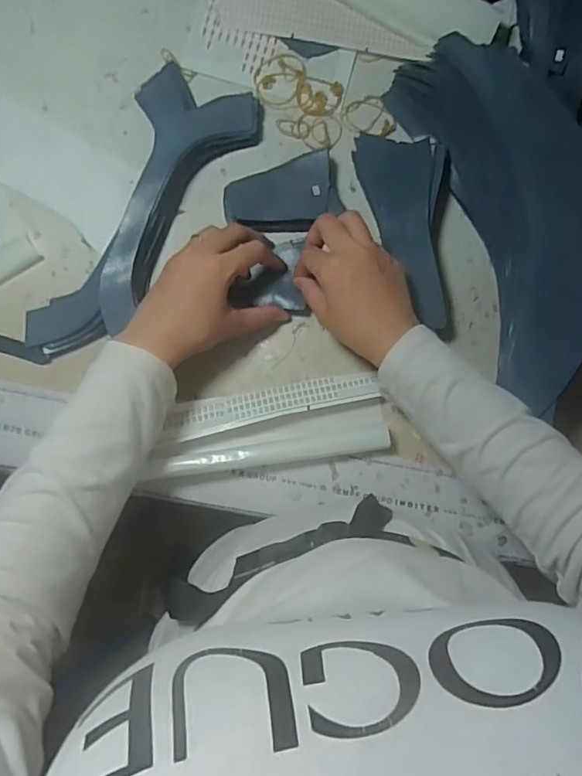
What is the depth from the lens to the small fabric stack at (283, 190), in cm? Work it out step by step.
Edge pixels: (224, 217), (335, 173)
Real size across the view ≈ 10.4 cm
Apparent size = √((335 − 224)² + (217 − 173)²) = 119 px
Focal length ≈ 550 px
Distance = focal length × real size / apparent size = 550 × 10.4 / 119 = 48.1 cm
